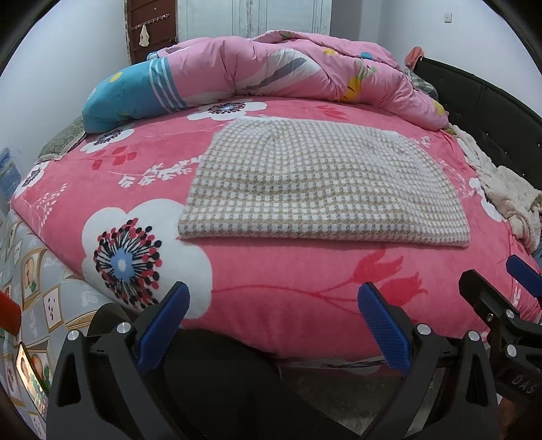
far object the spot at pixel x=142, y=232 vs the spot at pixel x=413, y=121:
spot at pixel x=413, y=121
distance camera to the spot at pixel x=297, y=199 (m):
0.267
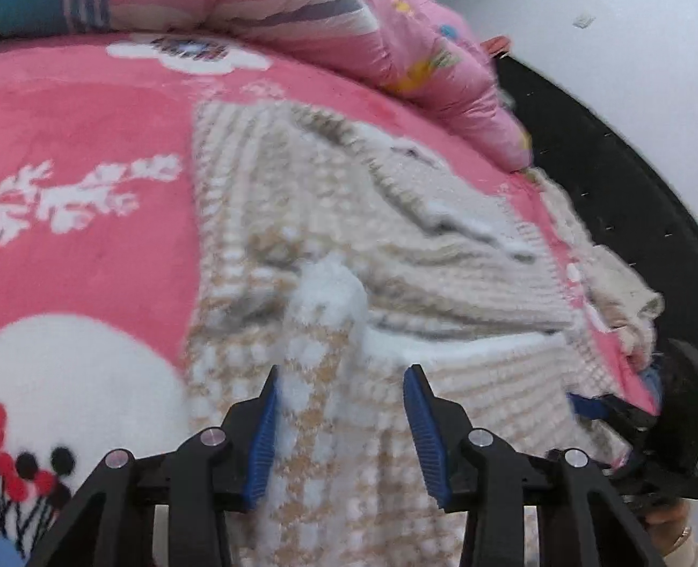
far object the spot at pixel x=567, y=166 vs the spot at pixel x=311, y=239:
spot at pixel x=567, y=166
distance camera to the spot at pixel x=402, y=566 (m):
0.106
